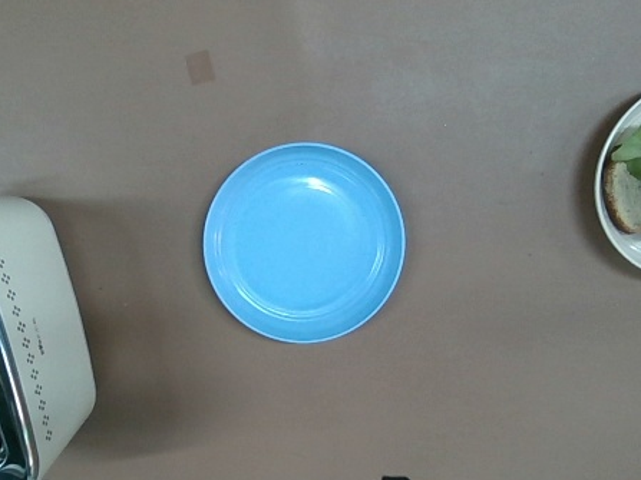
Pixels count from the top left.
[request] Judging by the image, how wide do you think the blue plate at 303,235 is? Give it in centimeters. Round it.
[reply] 20cm
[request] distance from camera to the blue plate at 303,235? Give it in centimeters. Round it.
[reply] 56cm
